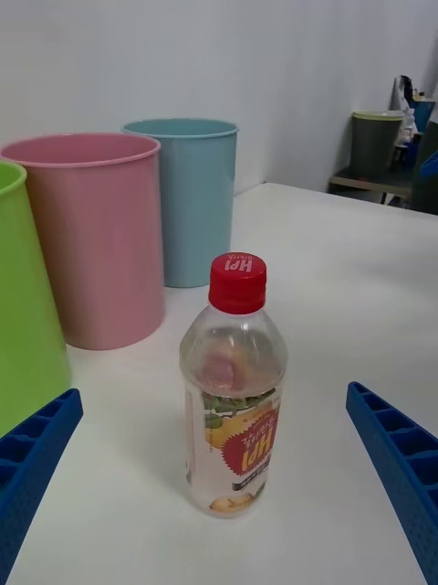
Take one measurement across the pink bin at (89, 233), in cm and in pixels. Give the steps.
Real size ≈ 26.6 cm
Edge pixels: (79, 133), (86, 349)
Size in pixels = √((86 − 79)² + (349 − 133)²) = 216 px
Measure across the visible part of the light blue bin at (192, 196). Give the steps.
Real size ≈ 26.8 cm
Edge pixels: (180, 118), (180, 288)
Size in pixels = 288 − 118 = 170 px
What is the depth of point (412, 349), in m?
0.44
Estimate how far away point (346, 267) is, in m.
0.63
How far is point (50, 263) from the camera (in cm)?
37.8
